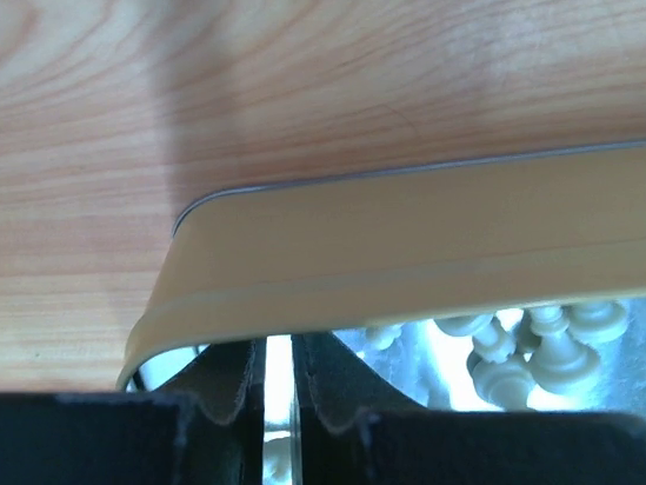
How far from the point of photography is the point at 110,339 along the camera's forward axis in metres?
0.165

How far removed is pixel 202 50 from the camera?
0.118 meters

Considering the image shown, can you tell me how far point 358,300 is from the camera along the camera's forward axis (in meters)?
0.091

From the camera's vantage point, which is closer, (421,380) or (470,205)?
(470,205)

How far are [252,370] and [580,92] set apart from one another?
0.105m

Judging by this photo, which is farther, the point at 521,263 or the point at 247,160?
the point at 247,160

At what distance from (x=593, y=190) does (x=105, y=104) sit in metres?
0.117

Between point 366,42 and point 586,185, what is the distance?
0.197 feet

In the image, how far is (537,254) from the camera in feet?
0.321

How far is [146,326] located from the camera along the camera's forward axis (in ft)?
0.320

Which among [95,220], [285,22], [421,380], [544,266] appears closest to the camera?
[544,266]

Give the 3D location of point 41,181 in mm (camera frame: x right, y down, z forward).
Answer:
(-77, -17, 134)

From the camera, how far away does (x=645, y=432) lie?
3.6 cm

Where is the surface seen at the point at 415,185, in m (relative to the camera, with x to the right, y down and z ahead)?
(0.023, -0.014, 0.130)

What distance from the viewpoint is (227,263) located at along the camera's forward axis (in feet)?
0.348

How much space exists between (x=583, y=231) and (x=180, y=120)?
95mm

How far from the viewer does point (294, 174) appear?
137 mm

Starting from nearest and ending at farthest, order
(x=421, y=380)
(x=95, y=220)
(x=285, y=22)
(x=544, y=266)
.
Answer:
(x=544, y=266), (x=285, y=22), (x=95, y=220), (x=421, y=380)

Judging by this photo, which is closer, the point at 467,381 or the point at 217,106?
the point at 217,106

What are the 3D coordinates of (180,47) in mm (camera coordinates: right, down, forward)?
(-34, -46, 118)

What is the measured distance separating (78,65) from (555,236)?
11.4 centimetres

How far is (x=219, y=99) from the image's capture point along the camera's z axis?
4.92 inches

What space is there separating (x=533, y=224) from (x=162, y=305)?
77 millimetres
